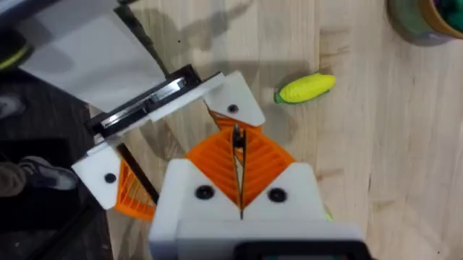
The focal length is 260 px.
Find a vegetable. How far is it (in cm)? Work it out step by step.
Location: (305, 88)
Endpoints: (275, 101), (334, 76)
Apparent size = sqrt((334 - 275)^2 + (101 - 76)^2) = 64 px
True size: about 9.4 cm
Distance = focal length * true size / apparent size = 260 * 9.4 / 64 = 38.2 cm
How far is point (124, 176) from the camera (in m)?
0.250
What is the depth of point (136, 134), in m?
0.423
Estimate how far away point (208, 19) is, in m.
0.387
